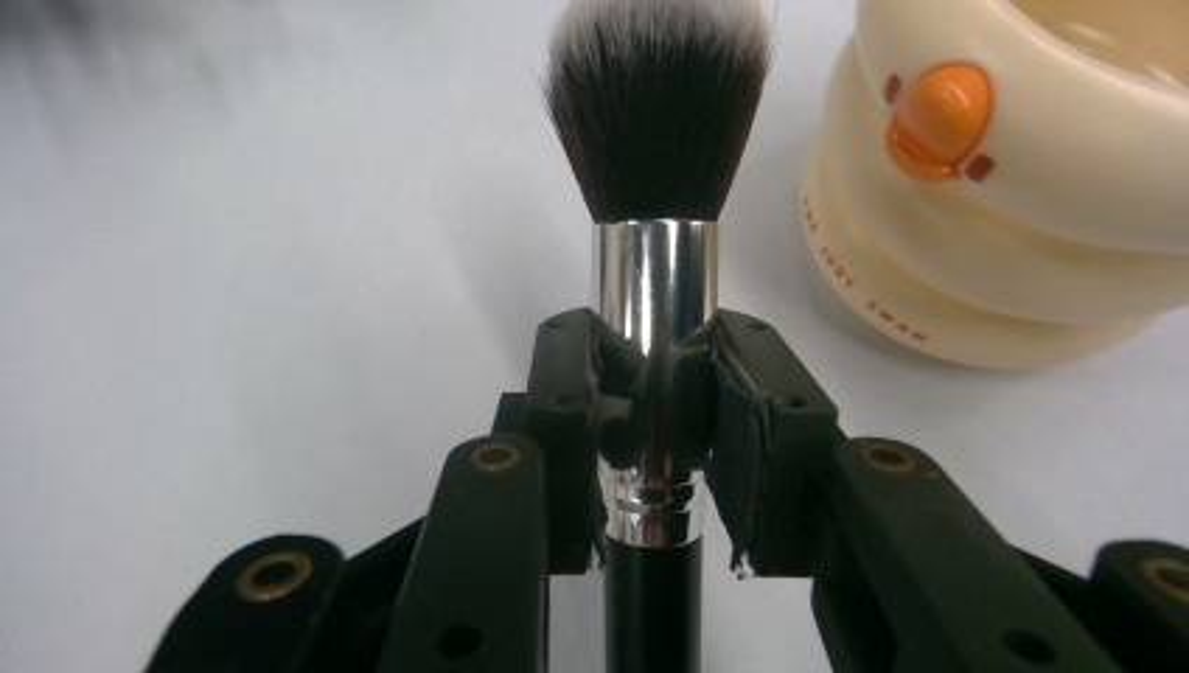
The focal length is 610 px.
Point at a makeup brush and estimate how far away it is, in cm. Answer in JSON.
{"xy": [657, 63], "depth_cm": 8.5}
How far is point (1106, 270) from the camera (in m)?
0.119
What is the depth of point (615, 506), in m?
0.093
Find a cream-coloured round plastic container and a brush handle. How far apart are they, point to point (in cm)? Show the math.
Cream-coloured round plastic container: at (996, 183), depth ≈ 10.9 cm
Brush handle: at (654, 576), depth ≈ 9.2 cm
Difference across the image ≈ 9.0 cm
Depth difference = 10.9 - 9.2 = 1.7 cm
Straight-line distance = sqrt(difference across the image^2 + depth difference^2) = sqrt(9.0^2 + 1.7^2) = 9.2 cm
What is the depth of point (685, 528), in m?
0.092
